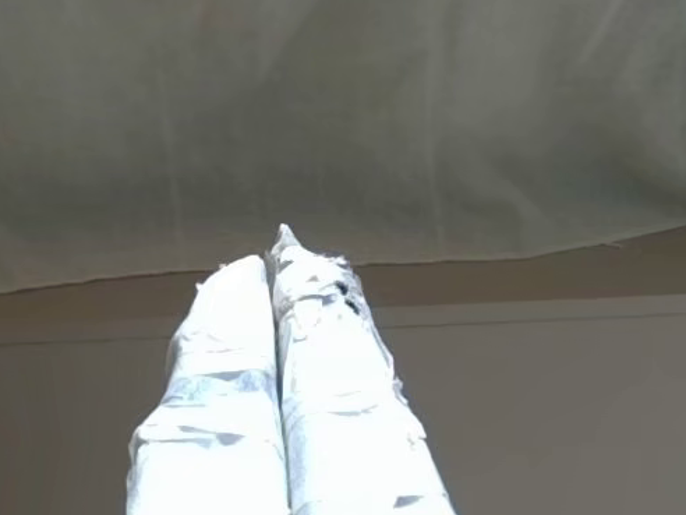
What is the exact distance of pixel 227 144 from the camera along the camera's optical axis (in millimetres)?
508

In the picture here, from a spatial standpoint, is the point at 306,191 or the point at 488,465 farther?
the point at 488,465

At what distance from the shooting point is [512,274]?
524mm

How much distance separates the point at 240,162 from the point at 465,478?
249 millimetres

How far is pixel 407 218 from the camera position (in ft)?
1.734

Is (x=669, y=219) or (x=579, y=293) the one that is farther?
(x=669, y=219)

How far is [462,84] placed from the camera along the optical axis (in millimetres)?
508

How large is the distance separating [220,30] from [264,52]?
0.087 ft

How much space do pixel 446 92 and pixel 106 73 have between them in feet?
0.603

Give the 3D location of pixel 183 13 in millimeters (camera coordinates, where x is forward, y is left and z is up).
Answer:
(469, 84, 126)

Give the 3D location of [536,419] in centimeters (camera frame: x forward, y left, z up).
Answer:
(56.2, -11.4, -9.9)

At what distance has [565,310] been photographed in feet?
1.686

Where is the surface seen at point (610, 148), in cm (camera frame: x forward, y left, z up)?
(54.1, -14.6, 6.0)

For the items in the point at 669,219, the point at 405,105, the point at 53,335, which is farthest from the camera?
the point at 669,219

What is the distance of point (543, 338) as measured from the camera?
1.715ft

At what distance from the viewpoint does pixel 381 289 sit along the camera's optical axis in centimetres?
50.6

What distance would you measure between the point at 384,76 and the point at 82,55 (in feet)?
0.528

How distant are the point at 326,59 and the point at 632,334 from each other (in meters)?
0.230

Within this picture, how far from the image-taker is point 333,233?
1.722ft

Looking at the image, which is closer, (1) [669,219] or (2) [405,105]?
(2) [405,105]

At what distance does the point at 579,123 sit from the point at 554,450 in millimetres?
202

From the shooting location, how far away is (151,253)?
19.65 inches

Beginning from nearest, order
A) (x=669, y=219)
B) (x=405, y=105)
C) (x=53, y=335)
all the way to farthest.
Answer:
(x=53, y=335) < (x=405, y=105) < (x=669, y=219)
